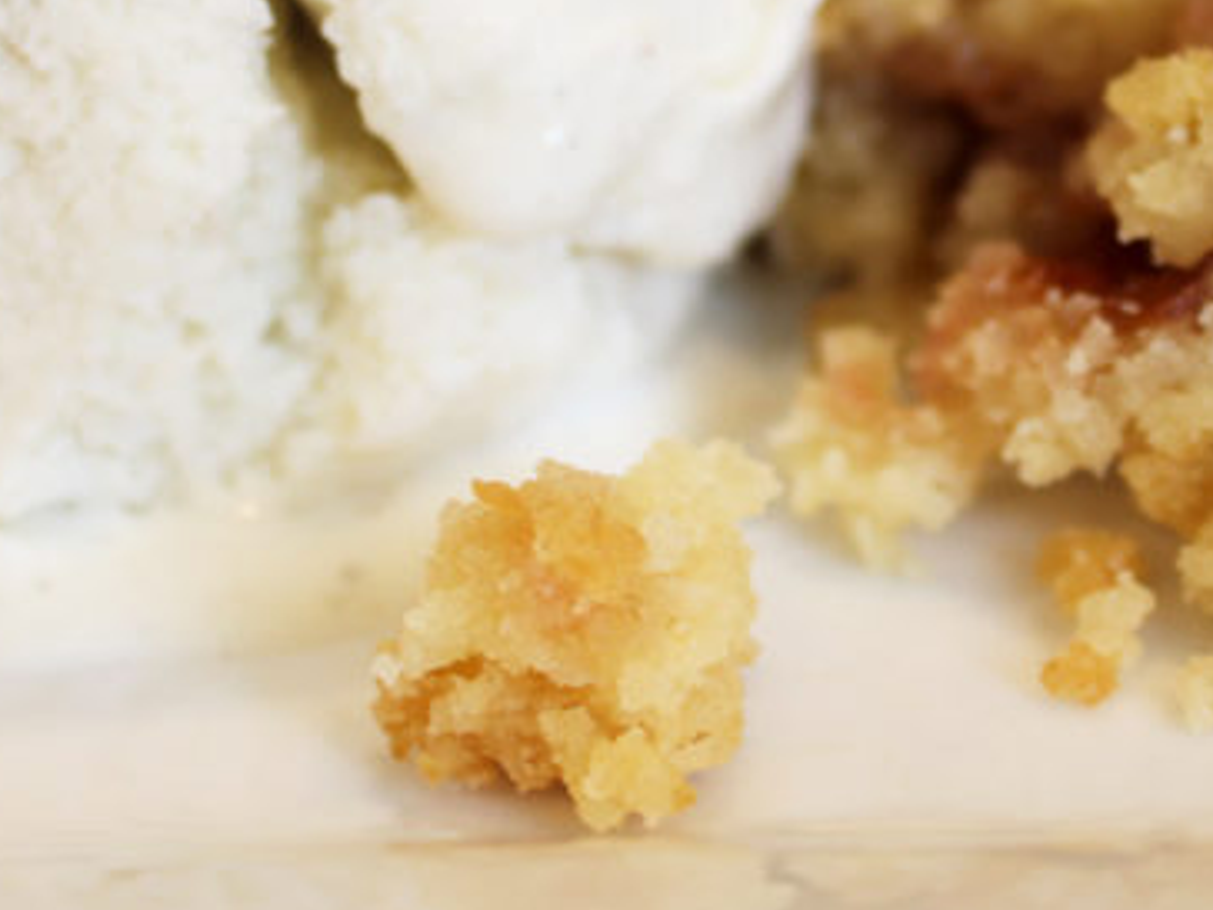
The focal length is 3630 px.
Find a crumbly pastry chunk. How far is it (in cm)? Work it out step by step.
Location: (584, 635)
Edges: (421, 771), (771, 478)
Size in pixels = √((771 − 421)² + (771 − 478)²) = 456 px
Actual size ≈ 1.9 cm
Distance = focal length × actual size ÷ size in pixels = 3630 × 1.9 ÷ 456 = 15.1 cm
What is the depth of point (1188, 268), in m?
0.161
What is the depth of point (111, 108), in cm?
15.8
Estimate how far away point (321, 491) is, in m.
0.167
